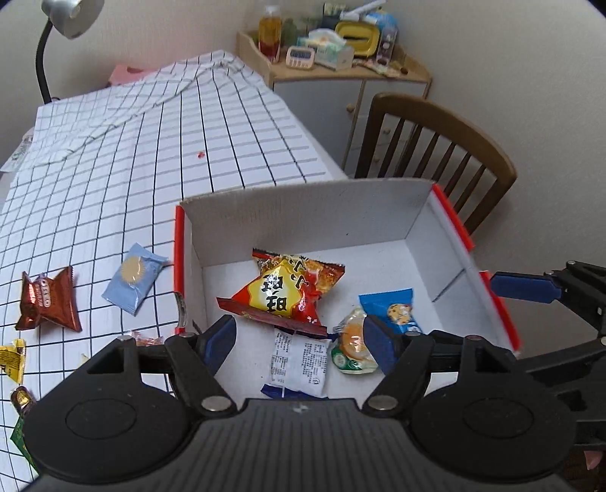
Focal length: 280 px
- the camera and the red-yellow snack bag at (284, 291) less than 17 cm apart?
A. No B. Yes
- A.
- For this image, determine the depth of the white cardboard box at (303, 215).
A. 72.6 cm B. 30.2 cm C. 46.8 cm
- B.
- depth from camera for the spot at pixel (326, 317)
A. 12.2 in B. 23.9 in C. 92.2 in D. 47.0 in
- A.
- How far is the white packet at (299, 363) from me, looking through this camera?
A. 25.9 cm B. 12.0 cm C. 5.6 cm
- A.
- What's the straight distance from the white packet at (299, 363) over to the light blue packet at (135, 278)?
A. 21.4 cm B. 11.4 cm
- A.
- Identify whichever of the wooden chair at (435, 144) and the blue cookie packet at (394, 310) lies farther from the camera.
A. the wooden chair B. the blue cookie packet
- A.
